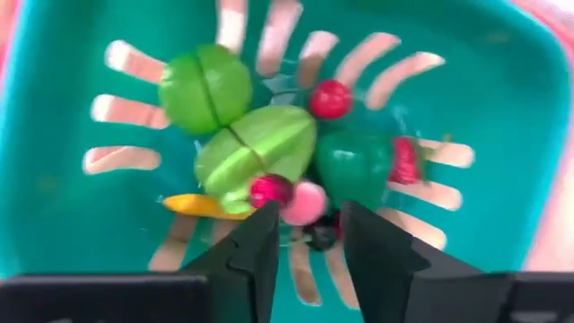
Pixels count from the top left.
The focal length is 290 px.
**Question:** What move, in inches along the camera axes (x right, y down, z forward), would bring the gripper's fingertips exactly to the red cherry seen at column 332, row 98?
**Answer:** (0.7, -2.3, 2.7)

